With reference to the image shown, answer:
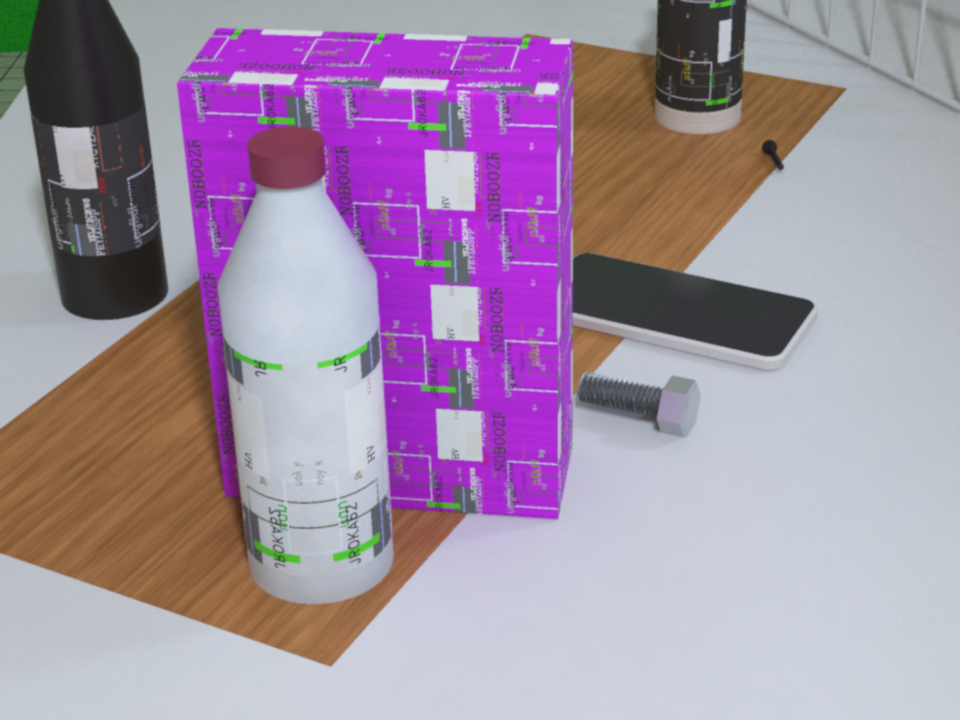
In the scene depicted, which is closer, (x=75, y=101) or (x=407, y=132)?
(x=407, y=132)

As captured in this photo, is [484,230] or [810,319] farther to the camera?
[810,319]

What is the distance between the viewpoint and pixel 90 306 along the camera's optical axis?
102.2cm

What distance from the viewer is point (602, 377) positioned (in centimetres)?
92.5

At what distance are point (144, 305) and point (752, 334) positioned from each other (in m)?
0.332

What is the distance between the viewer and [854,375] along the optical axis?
95.8 cm

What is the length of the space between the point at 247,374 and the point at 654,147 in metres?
0.508

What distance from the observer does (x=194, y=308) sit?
103.4 centimetres

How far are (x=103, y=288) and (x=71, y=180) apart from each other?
0.214 feet

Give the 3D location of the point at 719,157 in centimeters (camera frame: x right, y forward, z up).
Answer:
(15.2, 118.3, 12.8)

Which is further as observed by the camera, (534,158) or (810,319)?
(810,319)

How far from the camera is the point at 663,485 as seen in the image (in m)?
0.879

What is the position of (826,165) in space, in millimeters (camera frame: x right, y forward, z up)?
(217, 1170, 122)

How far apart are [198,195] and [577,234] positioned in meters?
0.351

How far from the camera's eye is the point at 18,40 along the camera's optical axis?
387.0 centimetres

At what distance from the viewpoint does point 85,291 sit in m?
1.018

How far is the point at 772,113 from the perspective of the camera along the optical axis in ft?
4.066
